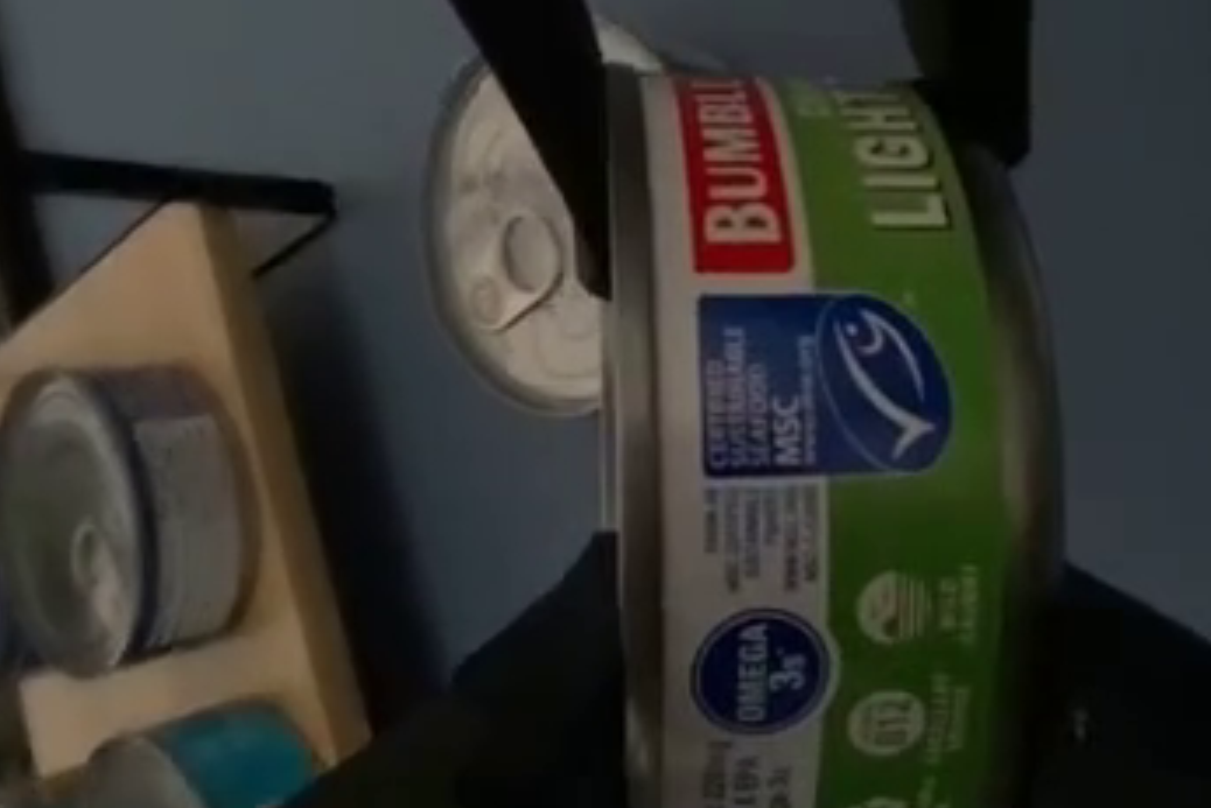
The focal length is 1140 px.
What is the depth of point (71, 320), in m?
0.355
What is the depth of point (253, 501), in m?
0.300
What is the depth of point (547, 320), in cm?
24.6
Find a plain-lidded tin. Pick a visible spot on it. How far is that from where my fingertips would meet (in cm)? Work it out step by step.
Where the fingertips would meet: at (844, 607), depth ~ 11.0 cm
Plain-lidded tin: at (120, 487), depth ~ 27.9 cm
Ahead = object depth - fingertip depth = 27.9 - 11.0 = 16.9 cm
Right of the fingertips ~ -16.3 cm
Down from the fingertips ~ 0.1 cm
Distance = sqrt(ahead**2 + right**2 + down**2) = sqrt(16.9**2 + (-16.3)**2 + 0.1**2) = 23.5 cm
